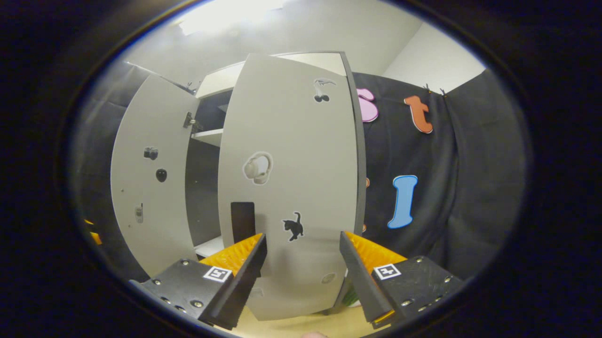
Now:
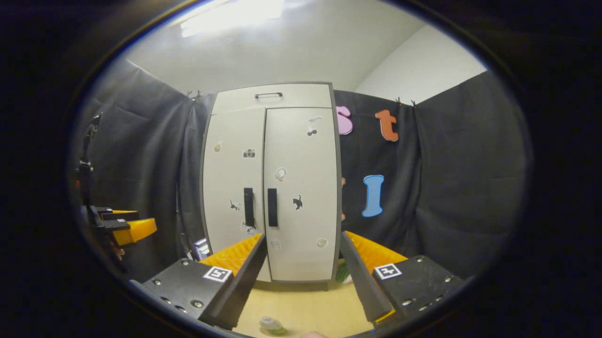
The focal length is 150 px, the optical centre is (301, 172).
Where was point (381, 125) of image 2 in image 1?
[412, 113]
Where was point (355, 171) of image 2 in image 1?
[384, 170]
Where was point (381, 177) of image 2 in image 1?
[414, 178]
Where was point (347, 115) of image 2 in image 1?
[370, 99]
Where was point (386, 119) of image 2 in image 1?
[417, 107]
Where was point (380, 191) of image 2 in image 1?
[412, 195]
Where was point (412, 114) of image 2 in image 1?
[443, 104]
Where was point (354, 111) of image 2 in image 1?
[378, 95]
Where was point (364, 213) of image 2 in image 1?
[390, 223]
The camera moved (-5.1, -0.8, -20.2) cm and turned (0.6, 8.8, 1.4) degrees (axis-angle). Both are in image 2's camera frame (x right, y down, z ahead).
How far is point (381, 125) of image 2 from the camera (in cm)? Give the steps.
In image 1: (412, 113)
Lens distortion: too large to triangulate
Depth ≈ 92.0 cm
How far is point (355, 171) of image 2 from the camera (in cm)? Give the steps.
In image 1: (384, 170)
Lens distortion: too large to triangulate
Depth ≈ 89.6 cm
